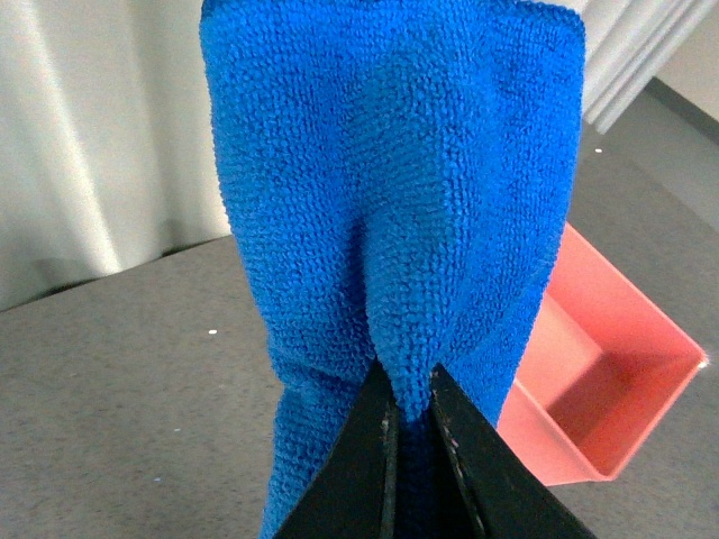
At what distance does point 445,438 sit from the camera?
7.3 centimetres

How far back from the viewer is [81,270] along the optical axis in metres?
0.503

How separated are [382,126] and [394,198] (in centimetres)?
1.6

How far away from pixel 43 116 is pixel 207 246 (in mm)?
259

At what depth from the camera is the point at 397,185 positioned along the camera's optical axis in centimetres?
9.7

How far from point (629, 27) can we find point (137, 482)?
3.027 feet

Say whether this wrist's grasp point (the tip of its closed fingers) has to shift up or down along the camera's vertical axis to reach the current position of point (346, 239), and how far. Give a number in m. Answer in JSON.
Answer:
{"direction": "up", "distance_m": 0.030}

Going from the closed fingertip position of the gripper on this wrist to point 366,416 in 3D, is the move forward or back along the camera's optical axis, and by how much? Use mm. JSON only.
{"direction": "back", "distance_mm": 26}

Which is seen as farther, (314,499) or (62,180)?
(62,180)

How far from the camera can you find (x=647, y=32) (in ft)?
2.386

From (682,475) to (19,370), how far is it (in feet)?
2.423

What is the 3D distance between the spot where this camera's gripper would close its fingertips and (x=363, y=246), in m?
0.029

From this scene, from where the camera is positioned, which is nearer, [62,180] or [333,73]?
[333,73]

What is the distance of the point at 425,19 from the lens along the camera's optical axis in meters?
0.102

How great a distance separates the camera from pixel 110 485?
392mm

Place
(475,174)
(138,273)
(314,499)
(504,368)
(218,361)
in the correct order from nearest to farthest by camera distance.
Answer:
(314,499)
(475,174)
(504,368)
(218,361)
(138,273)

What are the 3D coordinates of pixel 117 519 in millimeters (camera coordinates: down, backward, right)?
(208, -379, -206)

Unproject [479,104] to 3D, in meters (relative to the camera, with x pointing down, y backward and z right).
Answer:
(-0.037, -0.097, 0.026)

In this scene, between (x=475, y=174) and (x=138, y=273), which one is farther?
(x=138, y=273)

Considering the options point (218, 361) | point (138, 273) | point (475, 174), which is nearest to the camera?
point (475, 174)

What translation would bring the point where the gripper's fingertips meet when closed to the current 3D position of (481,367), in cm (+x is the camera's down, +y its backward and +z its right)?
(0.2, -1.3, 2.3)

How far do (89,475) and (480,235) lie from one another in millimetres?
438

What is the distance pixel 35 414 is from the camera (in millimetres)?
411

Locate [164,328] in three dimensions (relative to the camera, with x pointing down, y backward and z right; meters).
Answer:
(0.058, -0.495, -0.215)

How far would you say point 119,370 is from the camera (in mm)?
454

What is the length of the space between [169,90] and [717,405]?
77.7 centimetres

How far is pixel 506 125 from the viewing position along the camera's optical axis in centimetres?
11.0
